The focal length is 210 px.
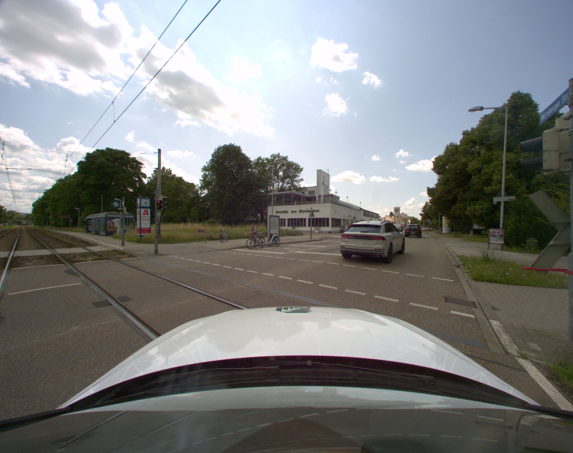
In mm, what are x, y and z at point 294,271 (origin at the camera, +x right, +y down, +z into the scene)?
(134, 1495, 6997)

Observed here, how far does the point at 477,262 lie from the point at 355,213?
4094cm

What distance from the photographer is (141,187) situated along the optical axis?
2134 inches

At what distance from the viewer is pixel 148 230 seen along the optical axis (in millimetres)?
18689

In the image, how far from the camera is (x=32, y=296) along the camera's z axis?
454cm

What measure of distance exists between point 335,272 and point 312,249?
6.45m

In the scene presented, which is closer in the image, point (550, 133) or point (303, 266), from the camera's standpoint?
point (550, 133)

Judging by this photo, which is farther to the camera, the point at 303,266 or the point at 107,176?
the point at 107,176

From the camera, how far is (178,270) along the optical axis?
7.46 metres

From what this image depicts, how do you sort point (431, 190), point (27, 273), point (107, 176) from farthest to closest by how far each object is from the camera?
point (107, 176) → point (431, 190) → point (27, 273)

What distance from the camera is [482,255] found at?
25.7 feet

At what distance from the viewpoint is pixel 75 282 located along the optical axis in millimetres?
5781

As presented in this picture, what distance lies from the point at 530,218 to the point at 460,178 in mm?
17967

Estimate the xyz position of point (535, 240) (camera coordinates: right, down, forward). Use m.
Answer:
(12.89, 0.77, 11.30)

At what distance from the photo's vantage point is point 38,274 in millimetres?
6713

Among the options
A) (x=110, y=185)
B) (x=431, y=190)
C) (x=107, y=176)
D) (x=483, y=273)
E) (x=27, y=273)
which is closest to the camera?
(x=483, y=273)

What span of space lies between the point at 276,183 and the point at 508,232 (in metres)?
48.6

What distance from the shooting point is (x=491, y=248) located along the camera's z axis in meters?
7.71

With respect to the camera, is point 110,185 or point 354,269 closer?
point 354,269

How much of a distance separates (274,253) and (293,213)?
27.3 meters

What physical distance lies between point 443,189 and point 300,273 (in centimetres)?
2917

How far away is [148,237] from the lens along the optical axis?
57.0 ft

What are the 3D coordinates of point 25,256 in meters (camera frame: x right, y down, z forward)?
(-13.35, 1.55, 10.81)
